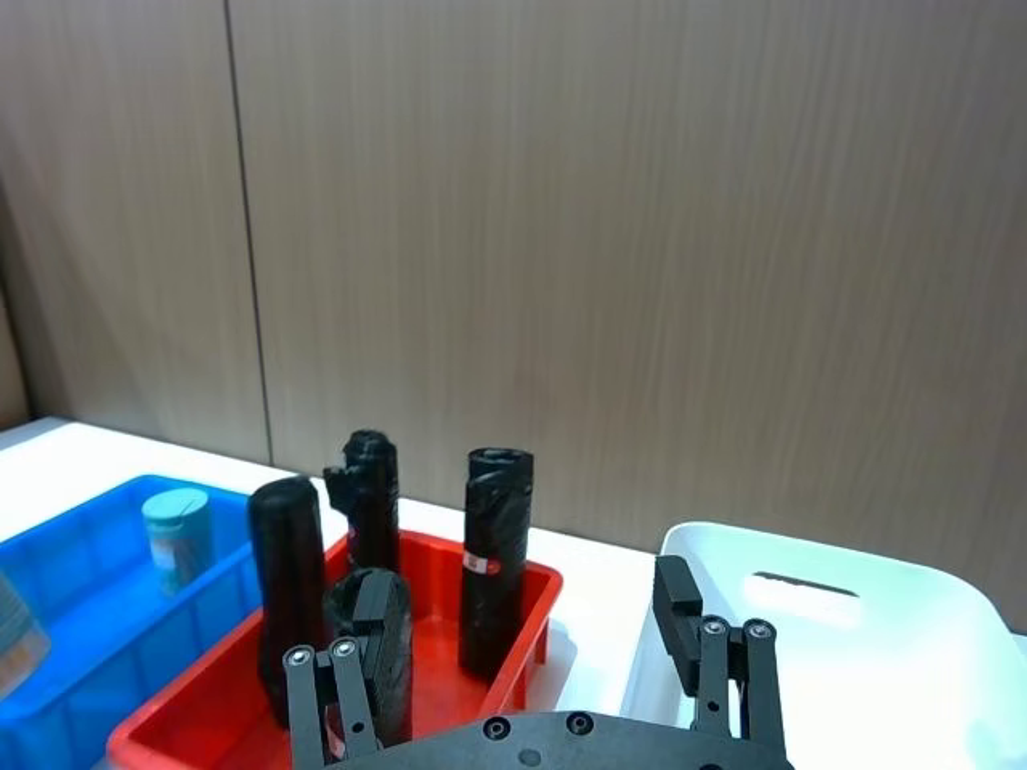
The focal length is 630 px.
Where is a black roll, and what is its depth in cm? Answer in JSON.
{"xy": [498, 520], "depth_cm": 42.0}
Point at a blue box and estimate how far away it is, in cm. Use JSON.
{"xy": [125, 637], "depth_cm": 38.3}
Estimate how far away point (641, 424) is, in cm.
58.3
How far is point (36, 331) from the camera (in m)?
0.814
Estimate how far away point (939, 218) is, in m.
0.456
